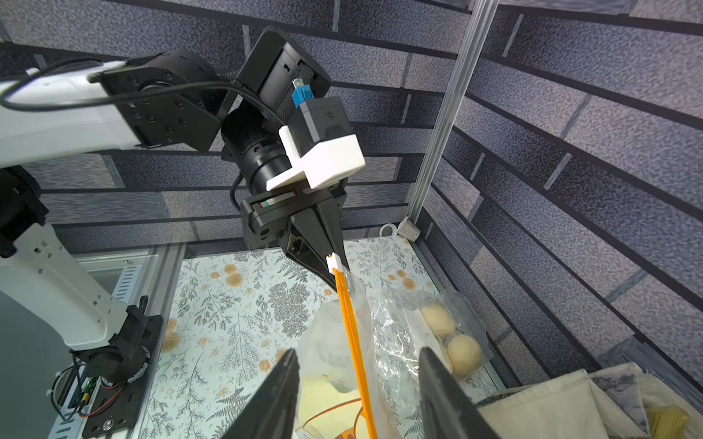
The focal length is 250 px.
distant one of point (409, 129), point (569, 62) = point (409, 129)
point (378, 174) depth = 77.5 centimeters
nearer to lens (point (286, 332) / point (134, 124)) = point (134, 124)
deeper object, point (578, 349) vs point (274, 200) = point (578, 349)
